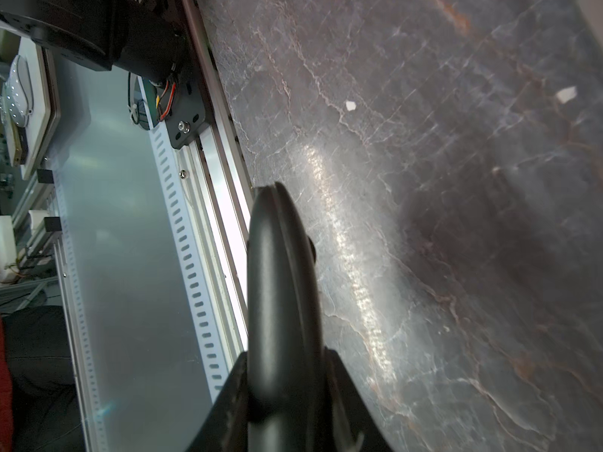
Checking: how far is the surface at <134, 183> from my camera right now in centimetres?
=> approx. 35.3 centimetres
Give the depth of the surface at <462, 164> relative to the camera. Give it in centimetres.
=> approx. 16.2 centimetres
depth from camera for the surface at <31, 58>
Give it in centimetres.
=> approx. 44.7 centimetres
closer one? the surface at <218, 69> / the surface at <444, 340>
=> the surface at <444, 340>
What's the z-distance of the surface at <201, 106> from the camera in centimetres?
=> approx. 26.2 centimetres
